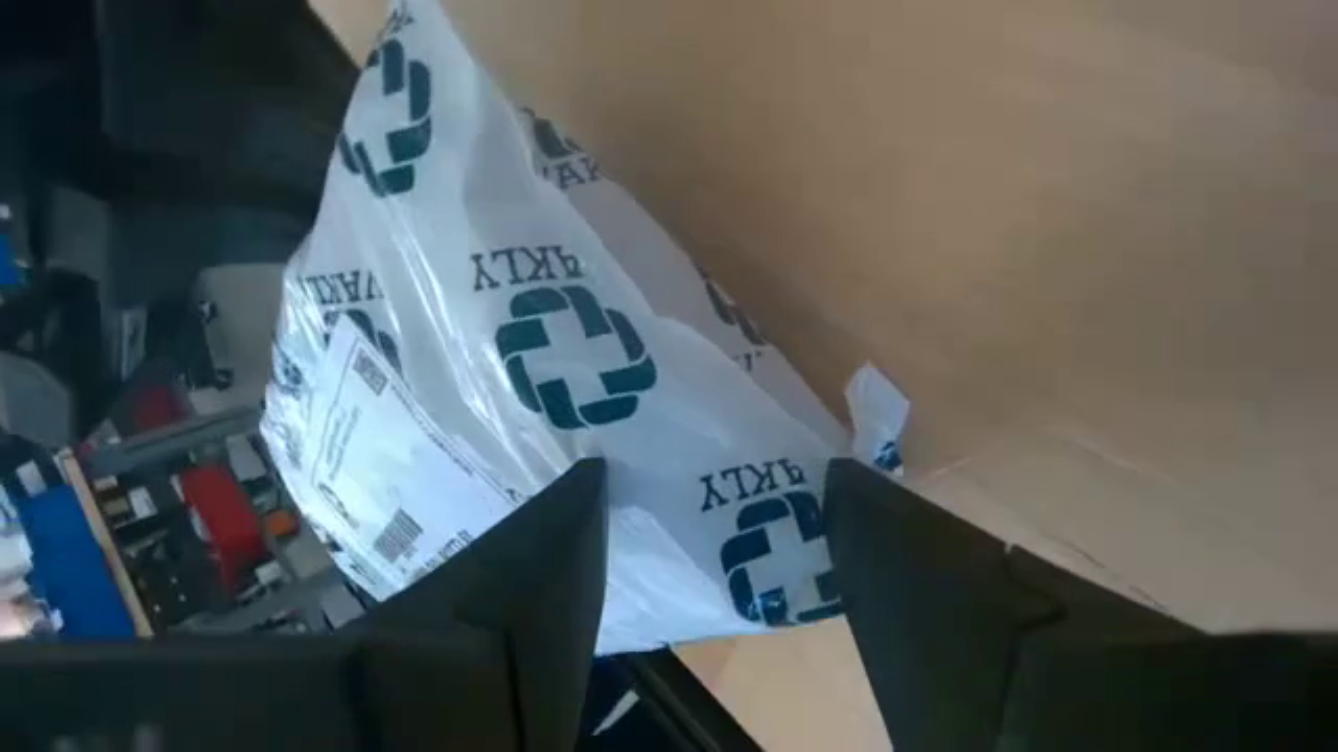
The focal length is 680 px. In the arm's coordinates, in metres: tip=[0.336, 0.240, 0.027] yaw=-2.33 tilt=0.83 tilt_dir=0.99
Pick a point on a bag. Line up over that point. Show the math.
Bag: at (546, 377)
Spot straight below the gripper: (734, 488)
Error right in the picture: about -0.021 m
Error up in the picture: about 0.020 m
Picture right, in the arm's axes = (cos(yaw), sin(yaw)) = (cos(-2.33), sin(-2.33)) = (-0.688, -0.725)
Picture up, in the arm's axes = (-sin(yaw), cos(yaw)) = (0.725, -0.688)
Move = error right * picture right + error up * picture up = -0.021 * (-0.688, -0.725) + 0.020 * (0.725, -0.688) = (0.029, 0.001) m
New position = tip + move = (0.336, 0.240) + (0.029, 0.001) = (0.365, 0.241) m
Distance to move = sqrt(0.029^2 + 0.001^2) = 0.029 m
Lined up already (within 0.02 m)? 0.029 >= 0.02, so no
